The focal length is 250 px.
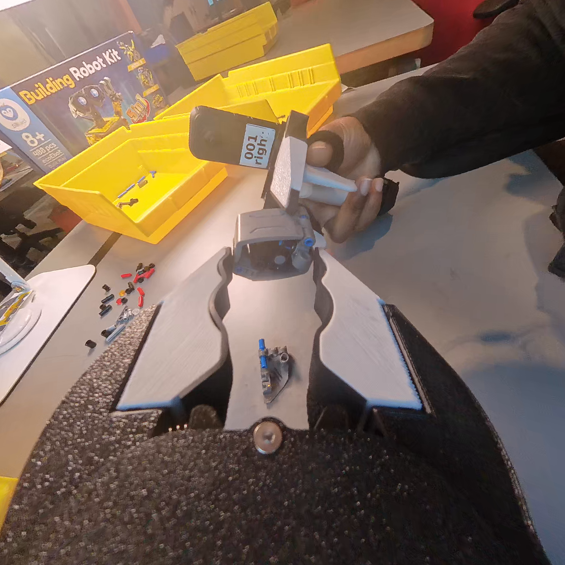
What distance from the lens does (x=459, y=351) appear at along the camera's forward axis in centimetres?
18.1

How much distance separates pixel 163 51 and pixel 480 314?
3.211ft

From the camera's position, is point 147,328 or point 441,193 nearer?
point 147,328

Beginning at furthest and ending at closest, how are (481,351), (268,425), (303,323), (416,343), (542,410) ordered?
(303,323) > (481,351) > (542,410) > (416,343) > (268,425)

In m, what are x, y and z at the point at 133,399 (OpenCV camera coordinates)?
(-0.037, 0.029, 0.062)

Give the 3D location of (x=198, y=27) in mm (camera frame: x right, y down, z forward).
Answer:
(-929, -2780, 2675)

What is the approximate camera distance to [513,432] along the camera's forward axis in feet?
0.48

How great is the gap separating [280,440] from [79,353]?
33.3 cm

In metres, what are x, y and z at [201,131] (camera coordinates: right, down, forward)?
(-0.076, -0.140, 0.228)

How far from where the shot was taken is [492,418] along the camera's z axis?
15.4 cm

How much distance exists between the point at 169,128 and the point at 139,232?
0.749ft

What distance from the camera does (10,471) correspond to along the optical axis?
0.720 ft

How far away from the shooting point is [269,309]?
24.9 centimetres

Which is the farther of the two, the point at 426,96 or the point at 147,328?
the point at 426,96

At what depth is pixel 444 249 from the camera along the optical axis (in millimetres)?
234

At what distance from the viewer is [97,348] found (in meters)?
0.28

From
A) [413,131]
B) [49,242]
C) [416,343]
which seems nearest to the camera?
[416,343]

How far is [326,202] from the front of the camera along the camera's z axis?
0.23 m

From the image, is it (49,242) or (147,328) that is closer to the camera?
(147,328)

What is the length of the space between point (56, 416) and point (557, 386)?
0.777 feet

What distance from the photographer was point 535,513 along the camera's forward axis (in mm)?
128

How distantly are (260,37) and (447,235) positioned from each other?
875 mm

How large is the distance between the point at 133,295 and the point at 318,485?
1.130 ft
